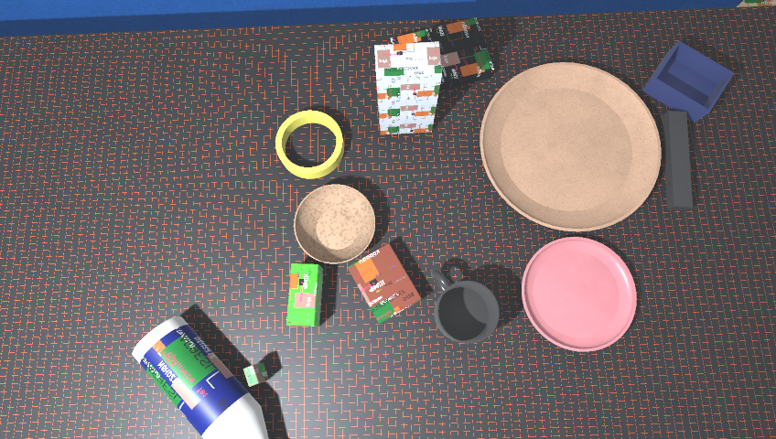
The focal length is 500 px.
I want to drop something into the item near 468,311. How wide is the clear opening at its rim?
7.1 cm

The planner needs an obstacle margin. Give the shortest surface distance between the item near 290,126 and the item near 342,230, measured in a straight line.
2.8 cm

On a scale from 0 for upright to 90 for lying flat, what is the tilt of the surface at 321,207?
43°

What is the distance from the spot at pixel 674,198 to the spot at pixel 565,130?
17.0 cm

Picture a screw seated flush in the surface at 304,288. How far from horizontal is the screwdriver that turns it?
90°

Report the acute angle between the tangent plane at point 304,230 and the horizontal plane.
54°

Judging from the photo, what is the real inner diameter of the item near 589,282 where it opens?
14.2 cm

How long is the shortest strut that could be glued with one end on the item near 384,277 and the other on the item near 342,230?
0.6 cm

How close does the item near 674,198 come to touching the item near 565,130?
1.4 cm

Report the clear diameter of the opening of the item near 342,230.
10.3 cm

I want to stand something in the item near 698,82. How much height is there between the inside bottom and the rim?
3.1 cm

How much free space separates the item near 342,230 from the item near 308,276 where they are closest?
0.5 cm

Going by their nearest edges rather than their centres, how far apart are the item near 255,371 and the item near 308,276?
6.0 cm

